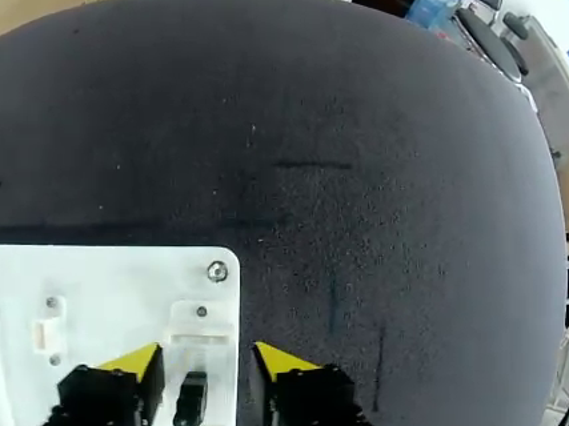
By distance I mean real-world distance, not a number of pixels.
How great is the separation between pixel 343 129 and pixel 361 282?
0.089 metres

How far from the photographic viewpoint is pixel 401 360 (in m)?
0.143

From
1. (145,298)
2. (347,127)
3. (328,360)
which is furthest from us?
(347,127)

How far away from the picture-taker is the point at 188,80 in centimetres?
15.2

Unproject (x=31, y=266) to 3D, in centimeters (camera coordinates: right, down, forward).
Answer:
(-12.9, 2.5, 10.0)

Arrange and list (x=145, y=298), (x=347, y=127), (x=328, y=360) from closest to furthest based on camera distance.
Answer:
(x=145, y=298), (x=328, y=360), (x=347, y=127)

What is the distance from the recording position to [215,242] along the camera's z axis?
134 millimetres

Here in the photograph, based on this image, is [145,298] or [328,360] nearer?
[145,298]

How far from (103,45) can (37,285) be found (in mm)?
170

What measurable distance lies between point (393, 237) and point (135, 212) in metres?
0.143

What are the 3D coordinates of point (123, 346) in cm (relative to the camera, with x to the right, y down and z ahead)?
(-7.2, 6.2, 10.4)

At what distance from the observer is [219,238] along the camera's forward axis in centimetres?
13.5

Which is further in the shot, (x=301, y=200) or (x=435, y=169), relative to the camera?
(x=435, y=169)

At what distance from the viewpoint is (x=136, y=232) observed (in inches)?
4.95

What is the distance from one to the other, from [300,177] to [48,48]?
0.728 feet

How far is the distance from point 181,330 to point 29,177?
13.2cm

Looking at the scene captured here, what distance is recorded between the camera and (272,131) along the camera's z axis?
155 millimetres

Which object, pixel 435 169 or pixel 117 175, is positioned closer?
pixel 117 175

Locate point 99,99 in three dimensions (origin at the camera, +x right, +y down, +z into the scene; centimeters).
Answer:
(-10.8, -7.6, 13.7)

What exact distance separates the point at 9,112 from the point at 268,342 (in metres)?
0.233

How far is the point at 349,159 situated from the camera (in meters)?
0.162

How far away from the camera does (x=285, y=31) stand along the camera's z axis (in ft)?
0.586

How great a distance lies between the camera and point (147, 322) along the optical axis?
0.359 ft
